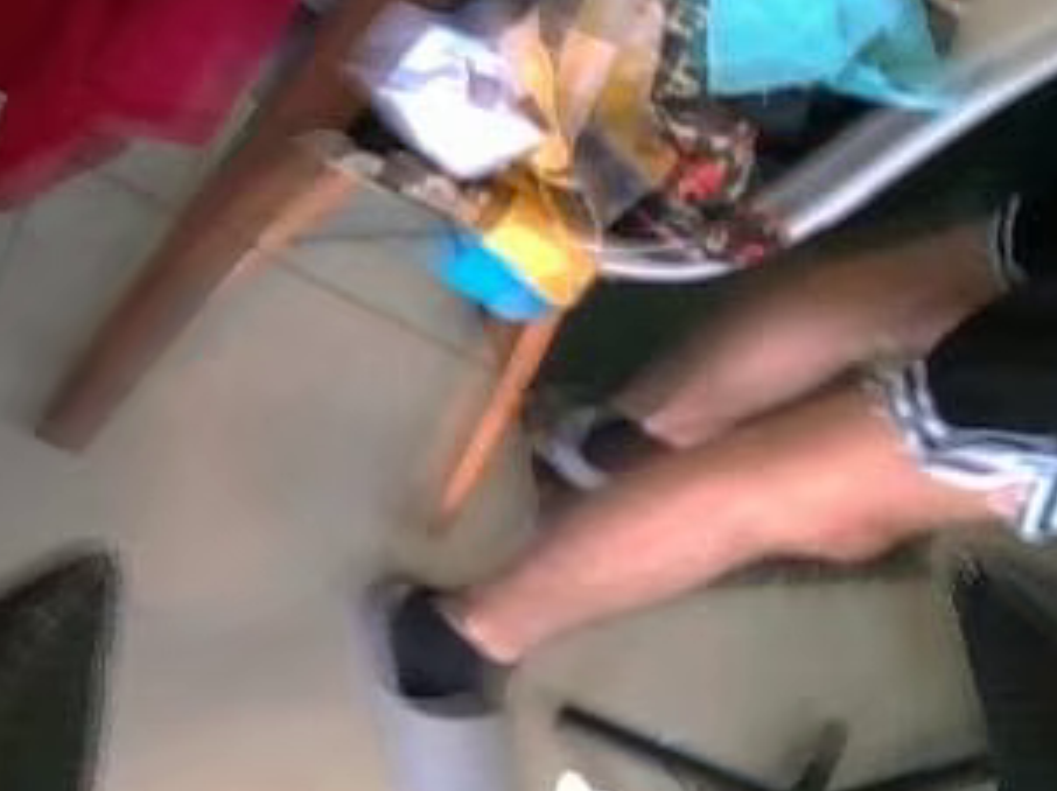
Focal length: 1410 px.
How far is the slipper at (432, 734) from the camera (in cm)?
110.0
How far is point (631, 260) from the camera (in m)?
0.917
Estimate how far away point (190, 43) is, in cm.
65.0
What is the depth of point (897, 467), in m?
0.878
